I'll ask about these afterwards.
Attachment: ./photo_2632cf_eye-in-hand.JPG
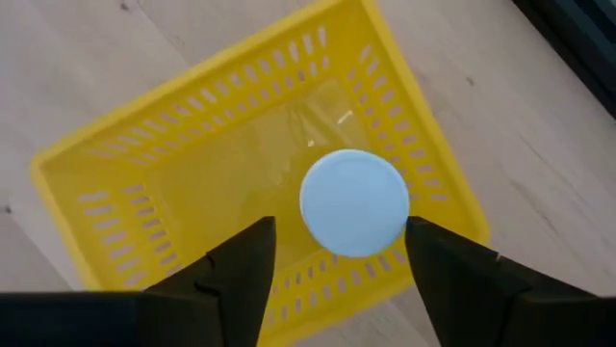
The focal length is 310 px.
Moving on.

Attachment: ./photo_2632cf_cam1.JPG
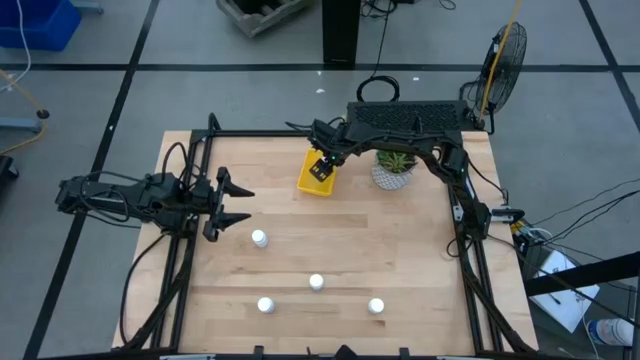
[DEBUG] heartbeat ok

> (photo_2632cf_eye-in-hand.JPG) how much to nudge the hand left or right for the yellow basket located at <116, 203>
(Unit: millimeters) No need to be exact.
Best guess: 104mm left.
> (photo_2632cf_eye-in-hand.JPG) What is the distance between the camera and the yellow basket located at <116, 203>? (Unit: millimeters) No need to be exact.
Maybe 151mm.
